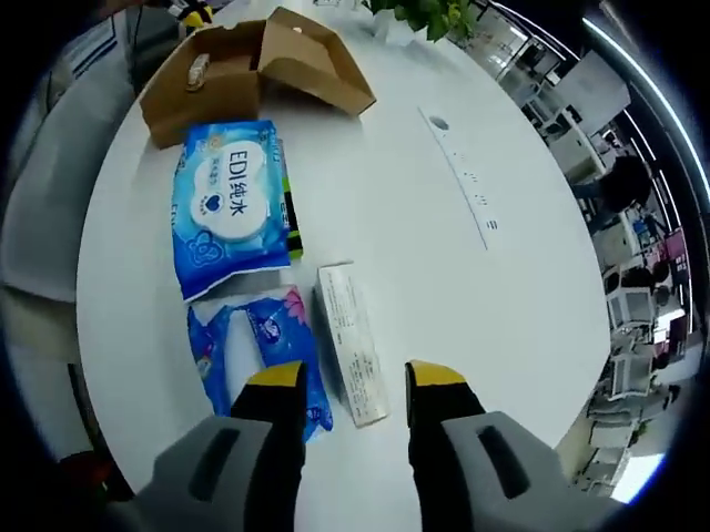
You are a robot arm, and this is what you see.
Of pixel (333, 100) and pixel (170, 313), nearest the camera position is pixel (170, 313).
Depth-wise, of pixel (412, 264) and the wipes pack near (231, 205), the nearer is the wipes pack near (231, 205).
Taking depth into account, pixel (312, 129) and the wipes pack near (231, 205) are seventeen centimetres apart.
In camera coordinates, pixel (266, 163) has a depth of twenty centimetres.
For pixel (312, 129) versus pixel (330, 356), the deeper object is pixel (312, 129).
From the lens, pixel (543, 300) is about thirty centimetres away.
